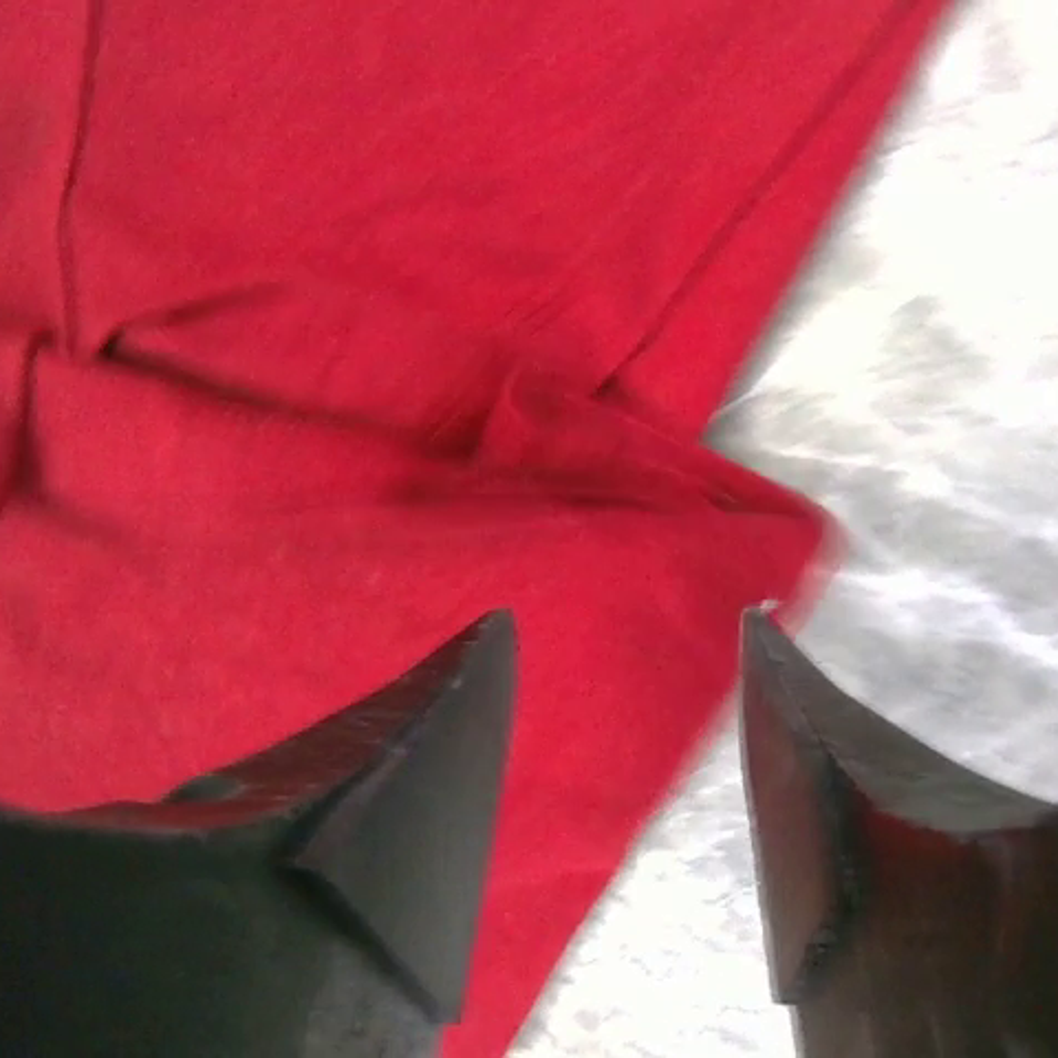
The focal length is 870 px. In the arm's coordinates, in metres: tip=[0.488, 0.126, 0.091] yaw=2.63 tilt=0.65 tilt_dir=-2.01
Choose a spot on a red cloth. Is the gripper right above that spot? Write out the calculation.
Red cloth: at (351, 314)
Where the gripper would land: (649, 543)
Offset right in the image ≈ -0.065 m
Offset up in the image ≈ 0.054 m
Image right, in the arm's axes = (cos(yaw), sin(yaw)) = (cos(2.63), sin(2.63)) = (-0.872, 0.490)
Image up, in the arm's axes = (-sin(yaw), cos(yaw)) = (-0.490, -0.872)
Move = offset right × image right + offset up × image up = -0.065 × (-0.872, 0.490) + 0.054 × (-0.490, -0.872) = (0.030, -0.079) m
New position = tip + move = (0.488, 0.126) + (0.030, -0.079) = (0.518, 0.047) m
Distance to move = √(0.030² + (-0.079)²) = 0.085 m
Lined up (within 0.02 m)? 0.085 ≥ 0.02, so no
